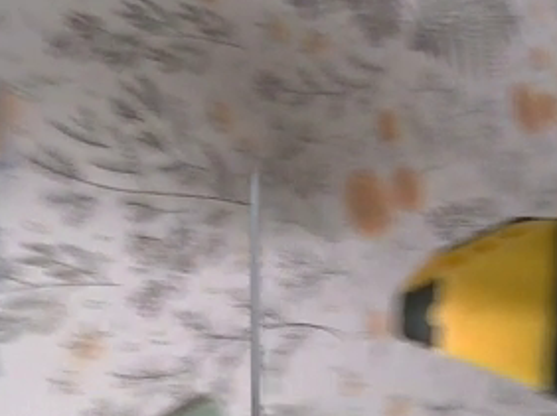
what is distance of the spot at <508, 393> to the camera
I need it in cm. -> 49.1 centimetres
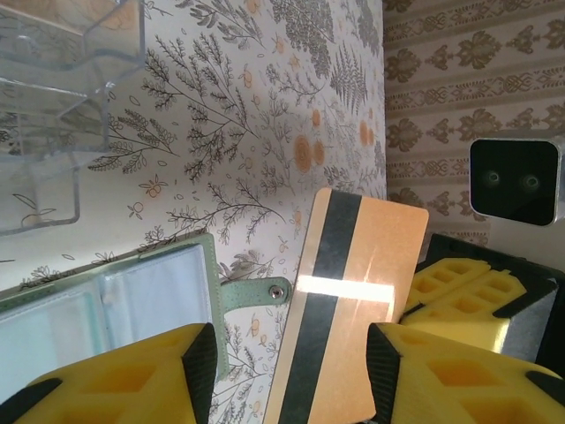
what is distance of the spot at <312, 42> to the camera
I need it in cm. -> 38.0 centimetres
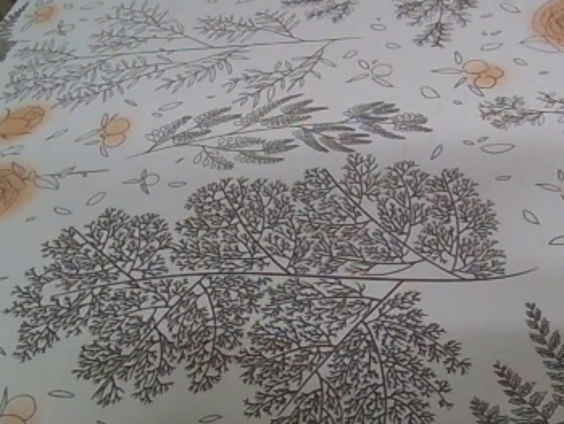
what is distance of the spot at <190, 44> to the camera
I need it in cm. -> 28.8 centimetres
